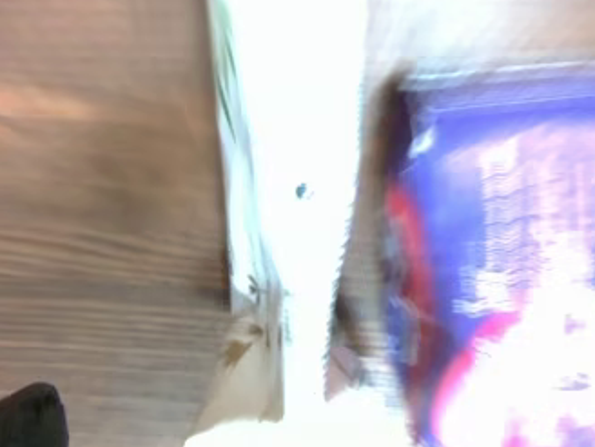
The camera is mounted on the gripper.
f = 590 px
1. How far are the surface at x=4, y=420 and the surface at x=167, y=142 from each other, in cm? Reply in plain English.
The surface at x=167, y=142 lies at a distance from the surface at x=4, y=420 of about 14.6 cm.
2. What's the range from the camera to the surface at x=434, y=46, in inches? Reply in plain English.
The depth of the surface at x=434, y=46 is 8.2 in.
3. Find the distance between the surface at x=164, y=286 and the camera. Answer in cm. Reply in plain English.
From the lens, the surface at x=164, y=286 is about 23.5 cm away.
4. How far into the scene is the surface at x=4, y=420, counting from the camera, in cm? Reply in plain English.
Measured from the camera, the surface at x=4, y=420 is 8.6 cm away.
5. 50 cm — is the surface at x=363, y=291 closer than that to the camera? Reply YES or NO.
YES
